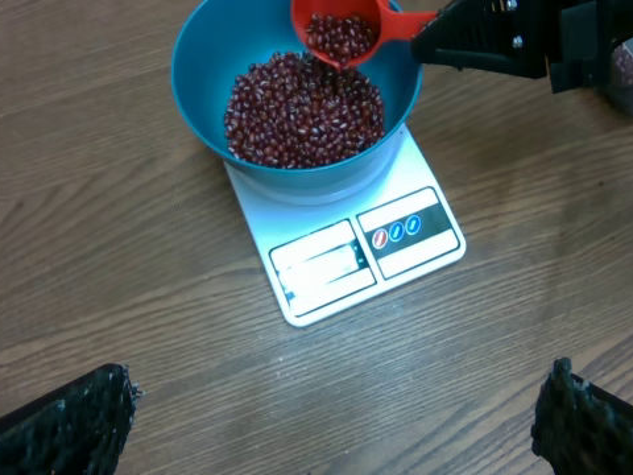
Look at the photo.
Which one is less deep in the scene, the blue bowl at pixel (x=203, y=53) or the spot at pixel (x=551, y=392)?
=> The spot at pixel (x=551, y=392).
How much more distant from the viewpoint is the spot at pixel (x=521, y=120) than the red scoop at pixel (x=339, y=31)?
=> 3.1 inches.
Estimate how far the blue bowl at pixel (x=203, y=53) lies from the white scale at pixel (x=367, y=251) in the physical scene.
=> 7.4 inches.
Give me the range from the camera to the white scale at pixel (x=367, y=251).
=> 12.9 inches.
Calculate the distance from the spot at pixel (x=480, y=19) to the spot at pixel (x=521, y=120).
=> 6.6 inches.
The spot at pixel (x=313, y=250) is how far from the camera?
=> 12.9 inches.
